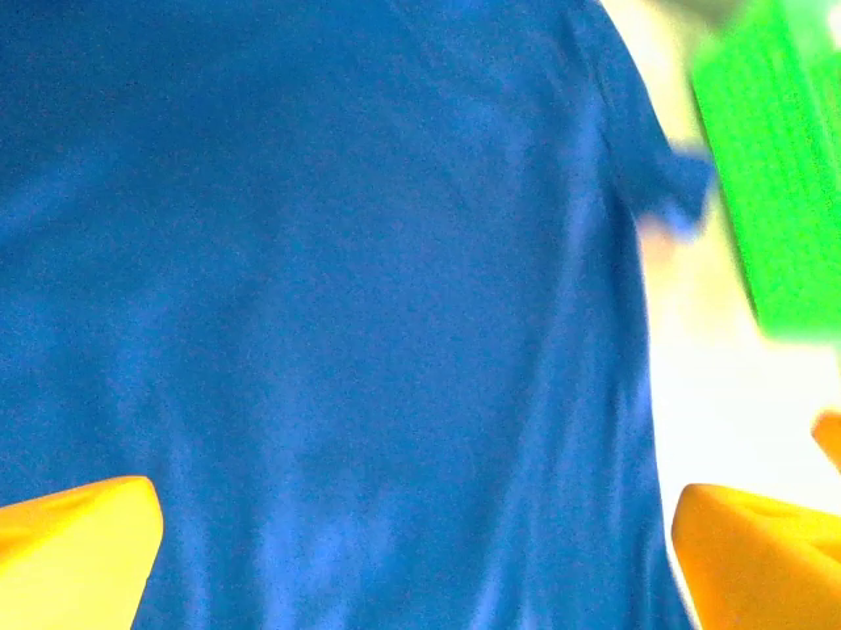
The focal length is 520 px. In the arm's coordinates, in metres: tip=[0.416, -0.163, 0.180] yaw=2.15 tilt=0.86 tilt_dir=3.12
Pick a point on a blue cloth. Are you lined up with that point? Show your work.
Blue cloth: pixel (343, 302)
Going straight down, the gripper lands at: (212, 464)
Offset right in the picture ~ 0.059 m
Offset up in the picture ~ 0.082 m
Picture right, in the arm's axes = (cos(yaw), sin(yaw)) = (cos(2.15), sin(2.15)) = (-0.547, 0.837)
Picture up, in the arm's axes = (-sin(yaw), cos(yaw)) = (-0.837, -0.547)
Move = offset right * picture right + offset up * picture up = 0.059 * (-0.547, 0.837) + 0.082 * (-0.837, -0.547) = (-0.101, 0.005) m
Target = tip + move = (0.416, -0.163) + (-0.101, 0.005) = (0.315, -0.158) m
Length of the move = sqrt((-0.101)**2 + 0.005**2) = 0.101 m
Lined up (within 0.02 m)? 0.101 >= 0.02, so no
